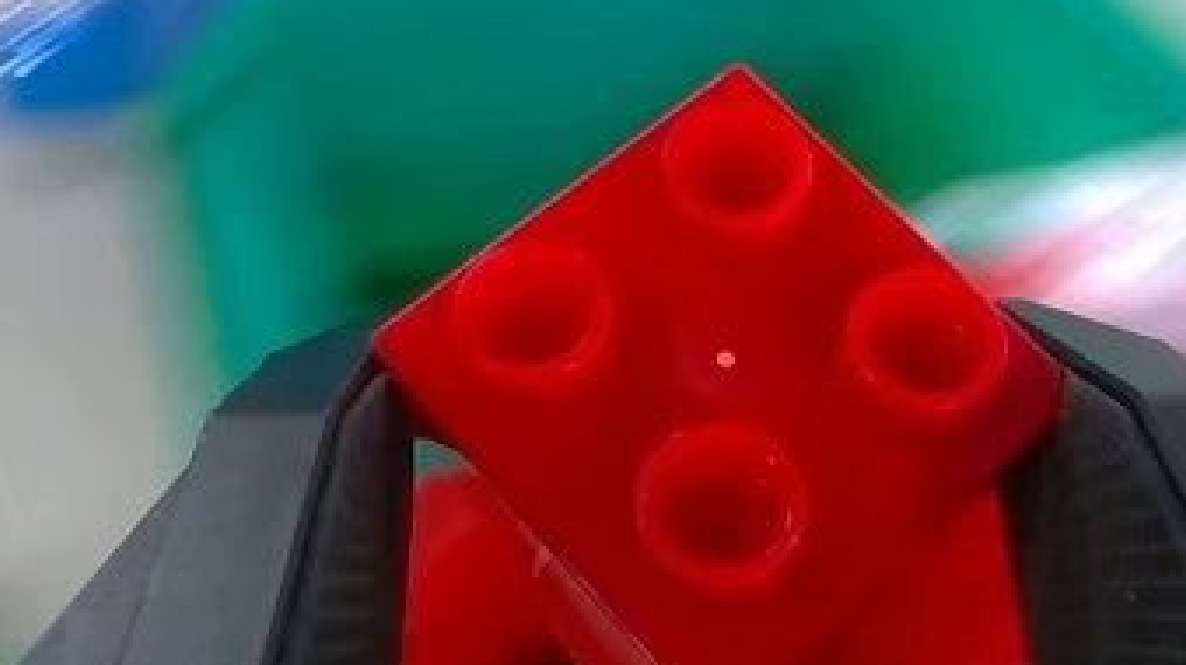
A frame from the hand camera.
**Scanning this photo from bottom to top, which do you reach first, the green block at [1023, 50] or the red block at [736, 397]?
1) the red block 2) the green block**
1)

**In the camera image, which one lacks the other on its left side: the green block at [1023, 50] or the red block at [736, 397]?
1) the red block 2) the green block**
1)

**An arrow drawn on the photo from the green block at [1023, 50] to the red block at [736, 397] points which way horizontally, right or left?
1) left 2) right**
1)

**Suppose a laser rangefinder on the camera measures both. Which reflection returns sooner, the red block at [736, 397] or the green block at [1023, 50]?
1) the green block 2) the red block**
2)

